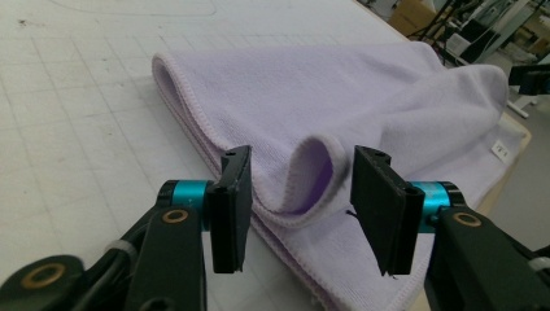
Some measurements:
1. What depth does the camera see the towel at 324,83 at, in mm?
234 millimetres
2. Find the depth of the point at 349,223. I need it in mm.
148 millimetres
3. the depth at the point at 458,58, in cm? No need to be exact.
290 centimetres
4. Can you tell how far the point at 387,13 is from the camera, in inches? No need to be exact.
124 inches
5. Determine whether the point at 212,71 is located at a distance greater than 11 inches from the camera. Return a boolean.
False
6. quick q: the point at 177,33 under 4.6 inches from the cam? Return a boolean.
False
